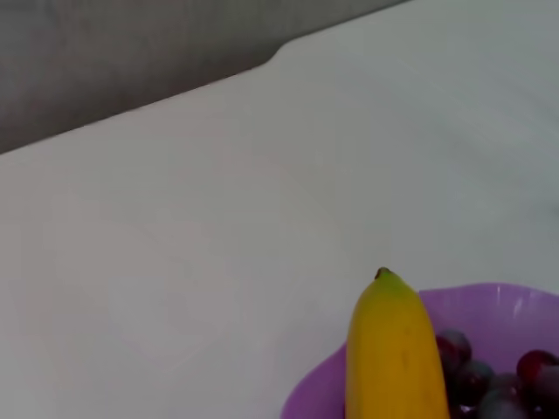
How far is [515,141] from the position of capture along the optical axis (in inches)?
17.11

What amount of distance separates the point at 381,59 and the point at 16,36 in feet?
1.05

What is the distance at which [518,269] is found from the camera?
350mm

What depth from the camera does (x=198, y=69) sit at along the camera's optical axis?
51.3 centimetres

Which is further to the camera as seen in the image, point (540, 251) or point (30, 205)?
point (30, 205)

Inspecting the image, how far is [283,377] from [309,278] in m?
0.07

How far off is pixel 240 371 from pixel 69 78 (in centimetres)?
29.8

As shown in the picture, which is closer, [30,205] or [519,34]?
[30,205]

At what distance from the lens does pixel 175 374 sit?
0.31m

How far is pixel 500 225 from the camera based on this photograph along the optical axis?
14.78 inches

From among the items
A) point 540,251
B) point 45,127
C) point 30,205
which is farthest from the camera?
point 45,127

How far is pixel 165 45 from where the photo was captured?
0.48 meters

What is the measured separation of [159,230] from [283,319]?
116 millimetres

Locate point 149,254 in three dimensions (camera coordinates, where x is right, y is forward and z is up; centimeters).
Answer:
(-8.6, 36.9, -3.0)

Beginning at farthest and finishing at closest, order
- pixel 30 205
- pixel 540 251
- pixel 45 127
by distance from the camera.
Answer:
pixel 45 127
pixel 30 205
pixel 540 251

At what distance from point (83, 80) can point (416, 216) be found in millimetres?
302

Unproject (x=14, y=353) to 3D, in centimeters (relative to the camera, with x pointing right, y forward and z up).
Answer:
(-16.0, 33.1, -8.8)

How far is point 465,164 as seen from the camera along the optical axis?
418 mm

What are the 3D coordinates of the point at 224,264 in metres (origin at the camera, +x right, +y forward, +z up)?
(-0.033, 0.361, -0.036)

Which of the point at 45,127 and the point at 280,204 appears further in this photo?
the point at 45,127

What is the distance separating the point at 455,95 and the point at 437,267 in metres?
0.20

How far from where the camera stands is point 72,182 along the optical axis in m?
0.42

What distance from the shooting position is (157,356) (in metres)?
0.32
